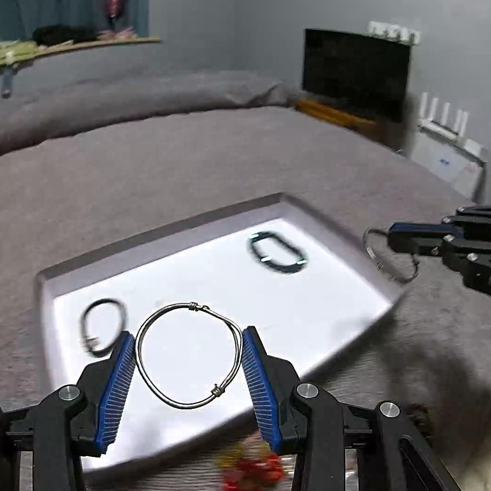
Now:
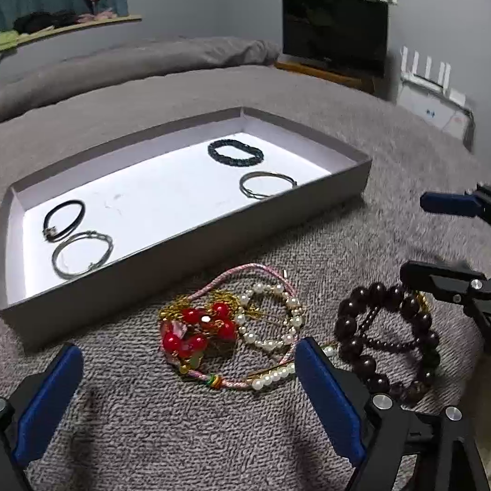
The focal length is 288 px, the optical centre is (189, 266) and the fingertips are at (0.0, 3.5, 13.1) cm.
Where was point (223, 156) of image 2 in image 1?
[265, 258]
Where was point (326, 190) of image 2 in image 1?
[372, 331]
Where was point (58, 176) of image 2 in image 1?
[92, 265]
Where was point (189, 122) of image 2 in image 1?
[228, 210]
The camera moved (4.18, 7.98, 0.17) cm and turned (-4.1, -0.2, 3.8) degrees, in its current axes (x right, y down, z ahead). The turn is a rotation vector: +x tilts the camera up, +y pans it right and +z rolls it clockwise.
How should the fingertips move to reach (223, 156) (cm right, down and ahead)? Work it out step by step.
Same point in image 1: (265, 258)
Lens distortion: too large to triangulate
Depth ≈ 27.8 cm
Right of the camera ≈ 3.5 cm
Down from the camera ≈ -11.3 cm
From the fingertips = (right, down, depth) - fingertips = (3.5, -11.3, 27.8) - (0.0, 3.5, 13.1) = (3.5, -14.8, 14.7) cm
If I closed now, would that point be between the fingertips? no
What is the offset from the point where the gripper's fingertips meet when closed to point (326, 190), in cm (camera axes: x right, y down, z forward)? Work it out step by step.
Same point in image 1: (372, 331)
Lens distortion: too large to triangulate
Depth ≈ 18.5 cm
Right of the camera ≈ 9.8 cm
Down from the camera ≈ -5.5 cm
From the fingertips = (right, down, depth) - fingertips = (9.8, -5.5, 18.5) - (0.0, 3.5, 13.1) = (9.8, -9.0, 5.4) cm
If I closed now, would that point be between the fingertips? no
